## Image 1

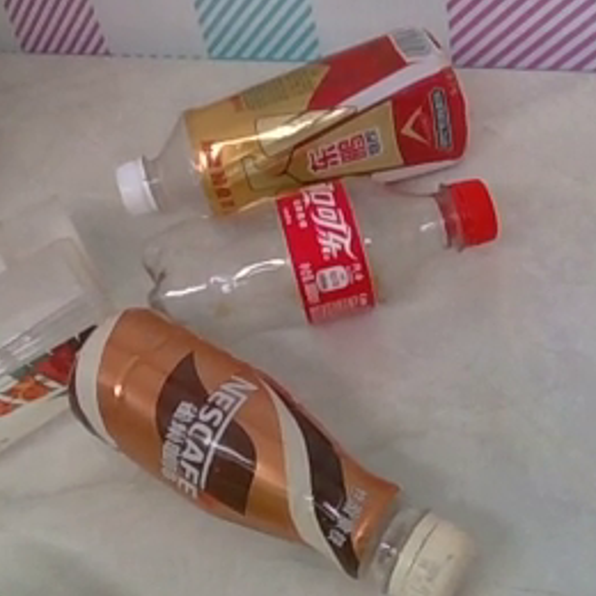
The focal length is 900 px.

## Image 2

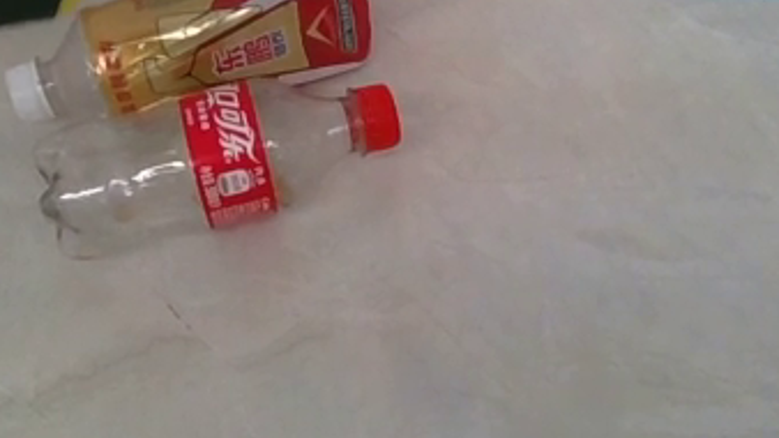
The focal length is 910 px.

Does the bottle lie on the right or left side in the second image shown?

left

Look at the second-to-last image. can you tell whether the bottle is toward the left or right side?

left

